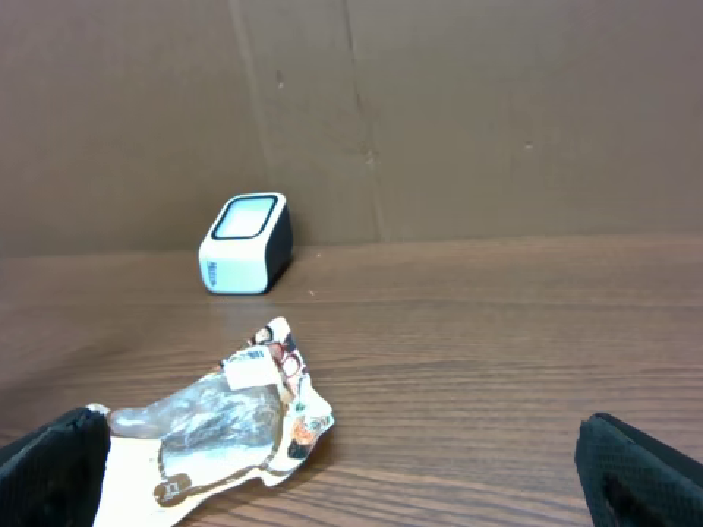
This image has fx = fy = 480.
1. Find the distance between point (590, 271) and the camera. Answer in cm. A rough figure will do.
50
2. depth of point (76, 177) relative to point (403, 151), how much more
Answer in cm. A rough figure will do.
17
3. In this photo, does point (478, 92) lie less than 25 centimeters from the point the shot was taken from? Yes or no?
no
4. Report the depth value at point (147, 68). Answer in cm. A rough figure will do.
64
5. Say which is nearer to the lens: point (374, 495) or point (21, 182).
point (374, 495)
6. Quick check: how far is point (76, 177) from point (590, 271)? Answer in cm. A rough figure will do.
76
